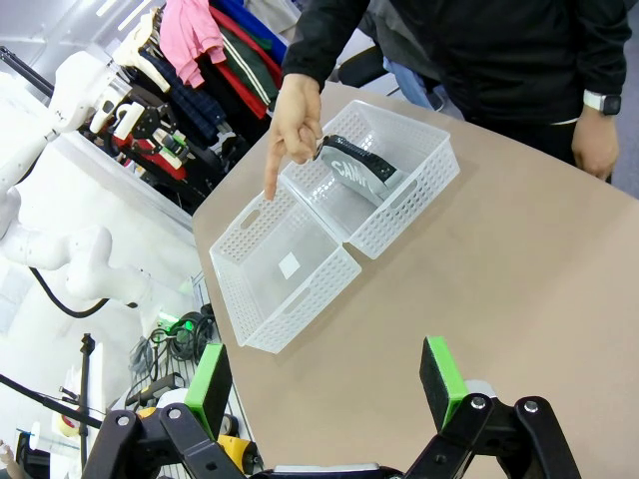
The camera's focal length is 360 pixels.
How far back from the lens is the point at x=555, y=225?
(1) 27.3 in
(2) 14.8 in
2
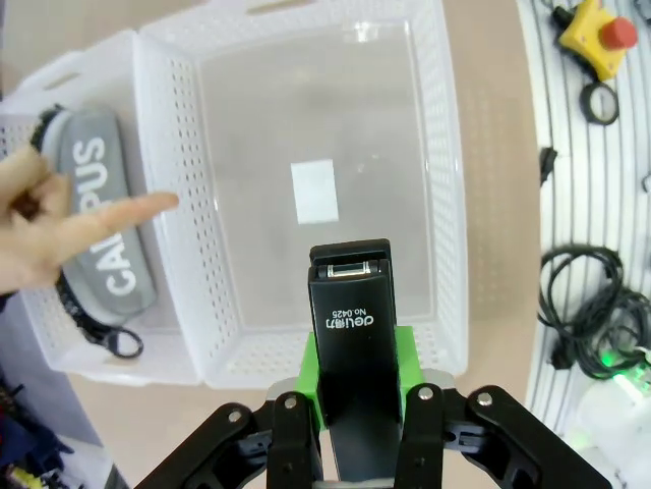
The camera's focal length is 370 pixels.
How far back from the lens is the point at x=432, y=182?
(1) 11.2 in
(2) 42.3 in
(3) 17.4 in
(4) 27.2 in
1
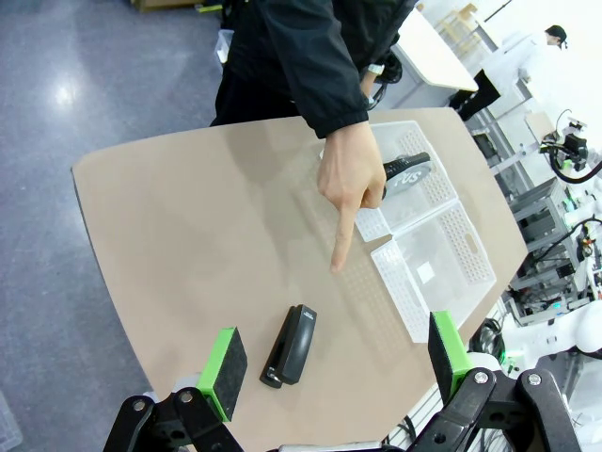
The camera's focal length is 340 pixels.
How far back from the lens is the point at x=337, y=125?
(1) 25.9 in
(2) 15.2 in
2
